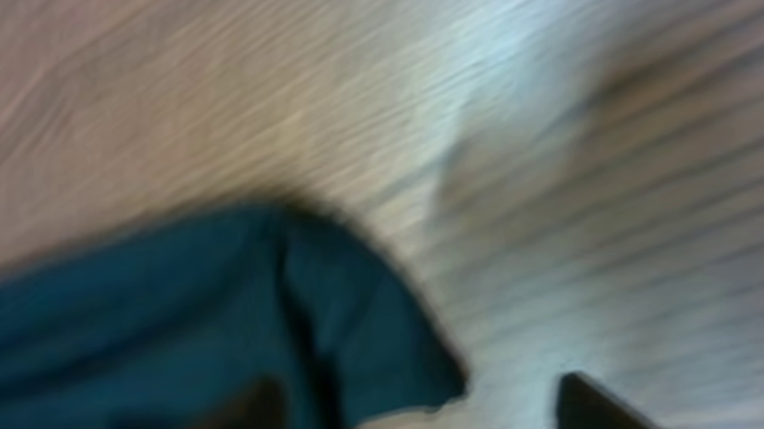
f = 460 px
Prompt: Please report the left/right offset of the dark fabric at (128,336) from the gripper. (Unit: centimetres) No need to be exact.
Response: left 15 cm

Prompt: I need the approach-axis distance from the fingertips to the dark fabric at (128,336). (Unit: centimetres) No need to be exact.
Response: 12 cm

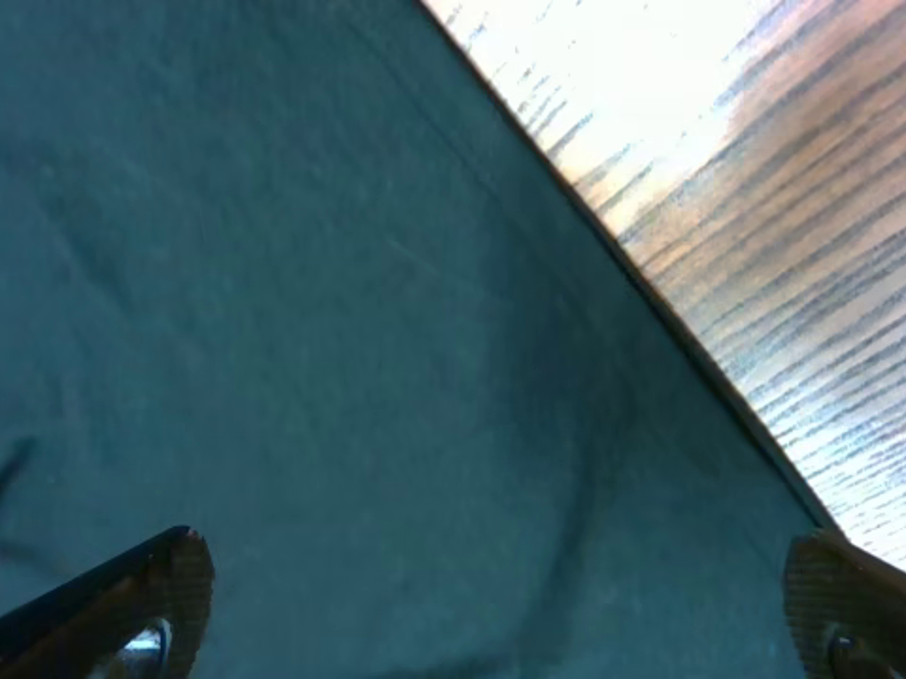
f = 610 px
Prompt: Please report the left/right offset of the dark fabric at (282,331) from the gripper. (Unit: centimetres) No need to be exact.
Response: left 7 cm

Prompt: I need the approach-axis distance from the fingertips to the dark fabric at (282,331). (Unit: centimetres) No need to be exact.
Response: 12 cm

